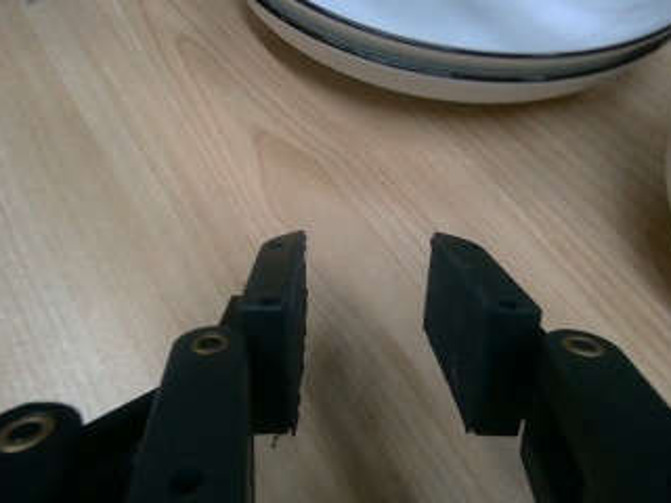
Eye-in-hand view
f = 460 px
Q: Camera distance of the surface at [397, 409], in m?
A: 0.114 m
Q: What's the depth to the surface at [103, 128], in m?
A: 0.150 m
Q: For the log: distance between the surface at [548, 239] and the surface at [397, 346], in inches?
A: 2.4 in
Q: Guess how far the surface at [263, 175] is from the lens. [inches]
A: 5.7 in
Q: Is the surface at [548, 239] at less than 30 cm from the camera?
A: Yes
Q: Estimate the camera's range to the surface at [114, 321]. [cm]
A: 11.9 cm
